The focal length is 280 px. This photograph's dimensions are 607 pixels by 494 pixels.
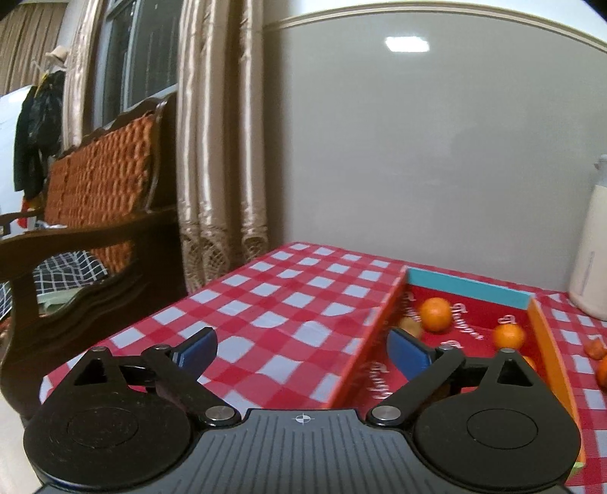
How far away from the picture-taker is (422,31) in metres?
0.379

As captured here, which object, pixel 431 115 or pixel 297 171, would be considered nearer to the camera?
pixel 431 115

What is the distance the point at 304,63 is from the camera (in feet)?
1.705

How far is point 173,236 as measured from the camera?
2.213ft

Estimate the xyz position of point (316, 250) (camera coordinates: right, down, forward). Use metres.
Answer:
(0.025, -0.022, 0.546)

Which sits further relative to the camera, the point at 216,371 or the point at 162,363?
the point at 216,371

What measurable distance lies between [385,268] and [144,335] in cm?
37.7

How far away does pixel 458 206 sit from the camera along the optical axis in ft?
1.532

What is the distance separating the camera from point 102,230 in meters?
0.490

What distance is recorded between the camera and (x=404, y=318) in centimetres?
30.8

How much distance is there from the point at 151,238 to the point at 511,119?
0.826 meters

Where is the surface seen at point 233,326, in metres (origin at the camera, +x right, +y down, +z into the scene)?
(-0.077, 0.071, 0.302)

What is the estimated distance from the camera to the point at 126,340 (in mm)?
260

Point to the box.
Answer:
(550, 342)

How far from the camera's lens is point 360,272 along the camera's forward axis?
45.2 cm

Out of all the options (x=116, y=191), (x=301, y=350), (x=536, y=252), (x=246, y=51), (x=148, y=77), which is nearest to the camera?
(x=301, y=350)

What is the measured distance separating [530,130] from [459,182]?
0.185 m

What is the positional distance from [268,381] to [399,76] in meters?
0.548
